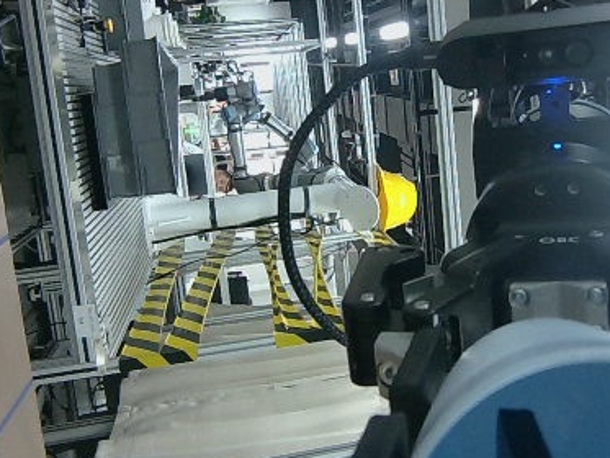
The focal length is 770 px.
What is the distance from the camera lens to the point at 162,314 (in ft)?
7.568

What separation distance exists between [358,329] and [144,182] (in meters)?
1.900

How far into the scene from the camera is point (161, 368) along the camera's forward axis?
11.190 feet

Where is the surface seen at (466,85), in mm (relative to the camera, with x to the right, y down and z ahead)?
(64, -57, 295)

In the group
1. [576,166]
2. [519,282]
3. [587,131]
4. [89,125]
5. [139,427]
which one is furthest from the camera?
[139,427]

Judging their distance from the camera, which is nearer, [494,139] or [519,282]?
[519,282]

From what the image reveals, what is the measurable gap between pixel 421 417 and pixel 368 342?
5.6 cm

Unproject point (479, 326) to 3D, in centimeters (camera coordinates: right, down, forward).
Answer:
(5.4, 3.0, 23.7)

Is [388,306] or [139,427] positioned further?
[139,427]

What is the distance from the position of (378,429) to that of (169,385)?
3215 millimetres

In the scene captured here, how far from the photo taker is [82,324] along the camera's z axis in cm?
191.5

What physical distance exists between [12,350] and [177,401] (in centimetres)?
196.1

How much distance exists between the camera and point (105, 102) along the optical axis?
2.042 metres

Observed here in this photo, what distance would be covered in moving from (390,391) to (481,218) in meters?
0.113

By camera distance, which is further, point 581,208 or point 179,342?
point 179,342

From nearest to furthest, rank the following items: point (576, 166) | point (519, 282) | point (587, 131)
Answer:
point (519, 282), point (576, 166), point (587, 131)

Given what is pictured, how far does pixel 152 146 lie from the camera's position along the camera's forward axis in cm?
206.9

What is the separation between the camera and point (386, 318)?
0.797ft

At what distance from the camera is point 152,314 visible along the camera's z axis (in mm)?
2309

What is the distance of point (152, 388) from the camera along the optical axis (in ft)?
10.654

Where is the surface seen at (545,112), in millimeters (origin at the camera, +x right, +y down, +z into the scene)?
(95, -46, 294)

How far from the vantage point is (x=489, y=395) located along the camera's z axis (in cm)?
14.0

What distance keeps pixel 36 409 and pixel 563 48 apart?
3.952 ft
